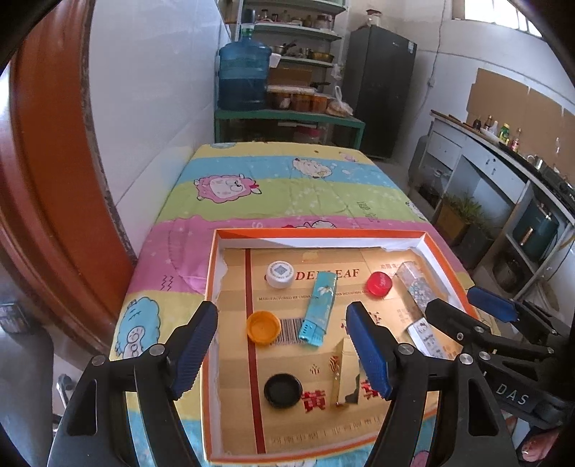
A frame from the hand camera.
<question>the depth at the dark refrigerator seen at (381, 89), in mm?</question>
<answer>1619</answer>
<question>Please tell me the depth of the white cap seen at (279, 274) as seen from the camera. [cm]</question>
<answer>23.0</answer>
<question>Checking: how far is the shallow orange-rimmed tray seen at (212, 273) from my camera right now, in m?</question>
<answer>0.208</answer>
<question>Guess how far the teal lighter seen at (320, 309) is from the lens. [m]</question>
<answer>0.201</answer>
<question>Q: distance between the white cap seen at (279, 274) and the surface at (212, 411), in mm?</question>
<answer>149</answer>
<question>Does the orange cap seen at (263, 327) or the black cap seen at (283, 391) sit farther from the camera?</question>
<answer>orange cap</answer>
